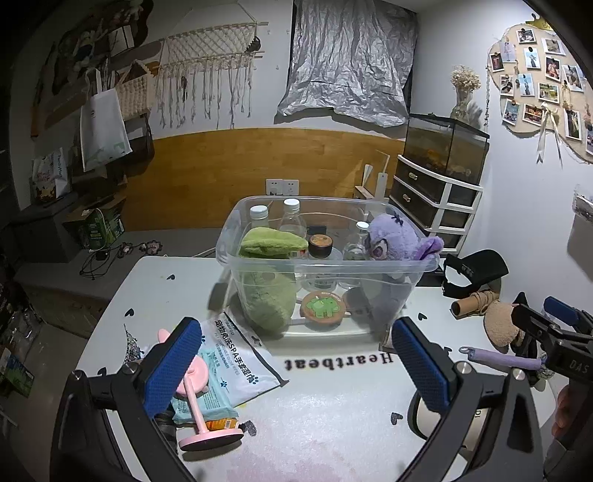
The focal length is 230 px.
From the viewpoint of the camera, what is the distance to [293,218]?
456 millimetres

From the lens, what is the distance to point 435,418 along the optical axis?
9.70 inches

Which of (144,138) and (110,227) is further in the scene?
(110,227)

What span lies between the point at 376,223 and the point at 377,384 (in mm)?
305

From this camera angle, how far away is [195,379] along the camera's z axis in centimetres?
28.4

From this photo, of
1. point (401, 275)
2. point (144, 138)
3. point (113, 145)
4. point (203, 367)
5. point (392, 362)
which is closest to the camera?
point (203, 367)

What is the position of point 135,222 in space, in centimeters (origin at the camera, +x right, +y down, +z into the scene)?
(-100.2, -20.2, 116.7)

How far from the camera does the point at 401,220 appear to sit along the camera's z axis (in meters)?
0.378

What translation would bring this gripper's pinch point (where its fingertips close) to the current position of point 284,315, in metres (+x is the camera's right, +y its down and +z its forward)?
(-0.019, 0.077, 0.277)

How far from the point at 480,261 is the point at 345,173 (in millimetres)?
780

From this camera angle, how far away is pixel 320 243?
1.664 ft

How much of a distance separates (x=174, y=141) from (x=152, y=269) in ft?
2.445

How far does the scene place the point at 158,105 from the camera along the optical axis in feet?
2.726

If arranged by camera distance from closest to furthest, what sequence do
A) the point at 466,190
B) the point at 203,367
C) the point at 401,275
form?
the point at 203,367
the point at 401,275
the point at 466,190

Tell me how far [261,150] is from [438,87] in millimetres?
950

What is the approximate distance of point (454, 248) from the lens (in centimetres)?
74.2

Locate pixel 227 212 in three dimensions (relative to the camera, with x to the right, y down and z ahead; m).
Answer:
(-0.370, -0.228, 1.194)

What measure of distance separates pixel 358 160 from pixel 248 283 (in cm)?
97.0

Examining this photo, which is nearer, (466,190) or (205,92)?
(466,190)

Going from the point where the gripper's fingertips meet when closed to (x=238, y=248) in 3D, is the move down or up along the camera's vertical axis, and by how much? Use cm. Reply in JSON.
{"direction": "up", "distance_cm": 4.6}

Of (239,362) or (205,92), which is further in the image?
(205,92)

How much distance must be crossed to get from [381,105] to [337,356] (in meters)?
1.123

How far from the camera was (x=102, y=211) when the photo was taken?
92.2 centimetres

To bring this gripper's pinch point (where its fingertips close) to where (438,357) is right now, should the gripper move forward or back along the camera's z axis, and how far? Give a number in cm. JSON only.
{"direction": "back", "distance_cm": 6.2}

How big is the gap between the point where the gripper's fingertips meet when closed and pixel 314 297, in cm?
26.0

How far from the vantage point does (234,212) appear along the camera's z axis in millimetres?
448

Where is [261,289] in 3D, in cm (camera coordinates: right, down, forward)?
(-5.5, 5.8, 36.7)
